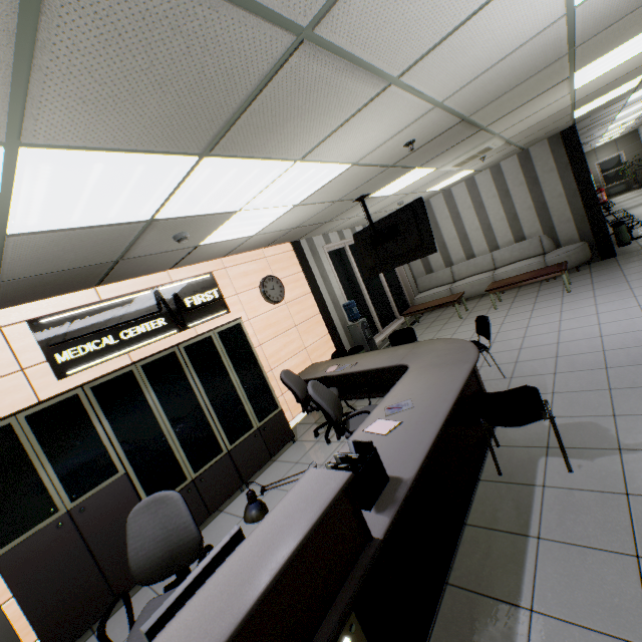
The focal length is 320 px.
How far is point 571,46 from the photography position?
9.82ft

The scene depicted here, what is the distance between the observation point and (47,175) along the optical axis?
67.2 inches

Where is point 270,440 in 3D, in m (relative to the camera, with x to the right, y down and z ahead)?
(-0.77, 1.82, 4.87)

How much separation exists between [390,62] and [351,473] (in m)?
2.47

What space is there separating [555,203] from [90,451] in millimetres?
10579

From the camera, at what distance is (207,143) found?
2.04 m

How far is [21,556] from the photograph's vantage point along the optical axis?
2.81m

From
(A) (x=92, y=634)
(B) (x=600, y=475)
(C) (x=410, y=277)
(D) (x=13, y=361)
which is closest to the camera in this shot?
(B) (x=600, y=475)

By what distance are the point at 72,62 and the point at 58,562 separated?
12.9 ft

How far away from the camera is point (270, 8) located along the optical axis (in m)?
1.30

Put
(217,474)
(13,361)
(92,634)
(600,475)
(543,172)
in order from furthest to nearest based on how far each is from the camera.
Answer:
(543,172)
(217,474)
(13,361)
(92,634)
(600,475)

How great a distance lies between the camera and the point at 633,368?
3527mm

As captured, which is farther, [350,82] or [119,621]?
[119,621]

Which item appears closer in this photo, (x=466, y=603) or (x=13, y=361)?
(x=466, y=603)

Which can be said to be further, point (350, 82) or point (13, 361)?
point (13, 361)

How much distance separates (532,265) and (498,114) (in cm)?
527

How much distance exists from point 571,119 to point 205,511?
9763 mm

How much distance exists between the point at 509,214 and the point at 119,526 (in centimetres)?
1041

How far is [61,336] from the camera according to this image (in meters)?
3.76

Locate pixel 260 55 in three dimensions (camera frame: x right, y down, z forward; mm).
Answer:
(-287, -1254, 1518)

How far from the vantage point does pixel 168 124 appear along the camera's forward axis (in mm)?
1719

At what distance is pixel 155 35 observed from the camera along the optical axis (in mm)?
1210

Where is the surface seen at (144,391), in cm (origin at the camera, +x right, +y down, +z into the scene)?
(-208, 84, 380)
